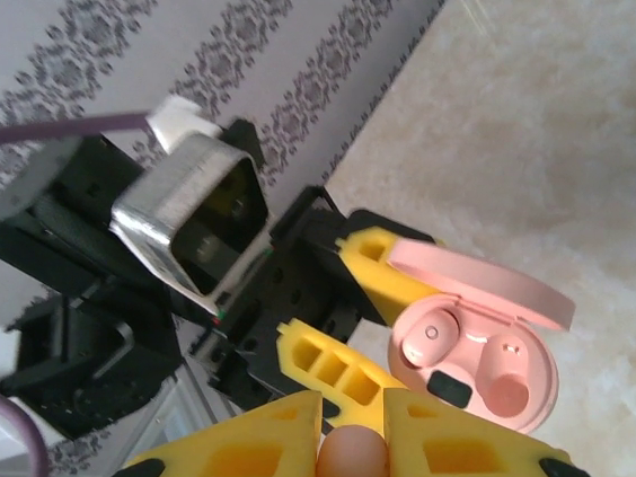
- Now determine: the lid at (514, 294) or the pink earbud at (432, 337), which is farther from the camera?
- The pink earbud
